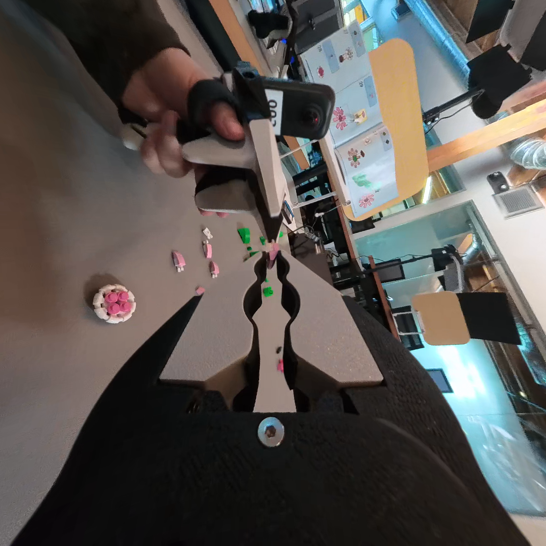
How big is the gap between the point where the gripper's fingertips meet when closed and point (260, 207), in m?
0.034

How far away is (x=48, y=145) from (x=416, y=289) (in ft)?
13.549

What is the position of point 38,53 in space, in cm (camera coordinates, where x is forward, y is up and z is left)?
(17.3, 16.6, 17.7)

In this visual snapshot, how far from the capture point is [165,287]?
216 millimetres

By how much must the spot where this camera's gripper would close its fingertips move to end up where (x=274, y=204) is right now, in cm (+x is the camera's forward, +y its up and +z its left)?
(-2.2, 2.6, -0.1)

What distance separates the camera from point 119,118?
8.78 inches

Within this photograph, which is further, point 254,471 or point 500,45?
point 500,45

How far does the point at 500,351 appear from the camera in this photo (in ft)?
9.870

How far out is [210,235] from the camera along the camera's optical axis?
29.3 centimetres

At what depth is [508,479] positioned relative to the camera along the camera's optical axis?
260.4 centimetres

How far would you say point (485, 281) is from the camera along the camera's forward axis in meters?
3.570

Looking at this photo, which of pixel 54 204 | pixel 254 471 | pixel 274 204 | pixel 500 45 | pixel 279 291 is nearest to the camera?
pixel 254 471

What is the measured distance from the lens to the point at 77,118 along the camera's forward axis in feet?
0.609

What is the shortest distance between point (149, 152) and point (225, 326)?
0.576 ft

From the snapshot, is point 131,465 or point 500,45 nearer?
point 131,465

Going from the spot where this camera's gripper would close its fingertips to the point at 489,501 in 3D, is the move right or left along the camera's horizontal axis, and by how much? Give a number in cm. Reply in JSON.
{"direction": "right", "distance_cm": 4.2}

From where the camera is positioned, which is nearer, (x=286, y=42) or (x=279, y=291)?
(x=279, y=291)

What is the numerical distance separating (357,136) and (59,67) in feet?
1.770

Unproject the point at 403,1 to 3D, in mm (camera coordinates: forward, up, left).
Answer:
(4558, 5401, -2594)

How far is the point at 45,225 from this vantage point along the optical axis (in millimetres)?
147

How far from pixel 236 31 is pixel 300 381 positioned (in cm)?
66.0

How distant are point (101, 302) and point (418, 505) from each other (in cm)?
18.6

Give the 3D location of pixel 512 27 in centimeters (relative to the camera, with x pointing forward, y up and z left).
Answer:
(57.4, 61.6, -59.9)

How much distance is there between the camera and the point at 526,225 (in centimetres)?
302.4

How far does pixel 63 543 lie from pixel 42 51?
0.292m

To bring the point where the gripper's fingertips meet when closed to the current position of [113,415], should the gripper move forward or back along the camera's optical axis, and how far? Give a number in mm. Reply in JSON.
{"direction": "back", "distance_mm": 96}

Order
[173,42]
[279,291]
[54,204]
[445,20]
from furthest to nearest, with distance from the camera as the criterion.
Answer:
[445,20] > [279,291] > [173,42] > [54,204]
